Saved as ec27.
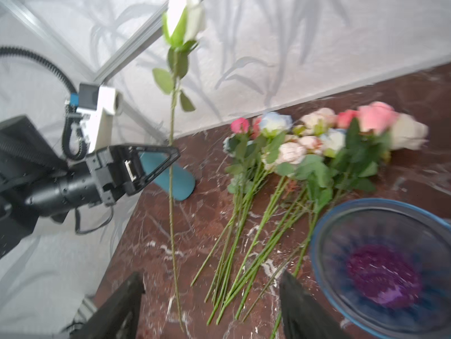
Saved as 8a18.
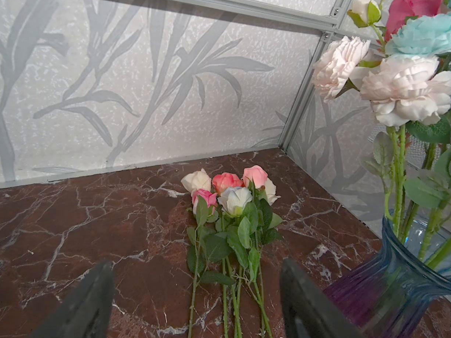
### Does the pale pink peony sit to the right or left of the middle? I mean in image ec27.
Right.

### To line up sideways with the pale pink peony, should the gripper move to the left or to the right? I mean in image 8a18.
Right.

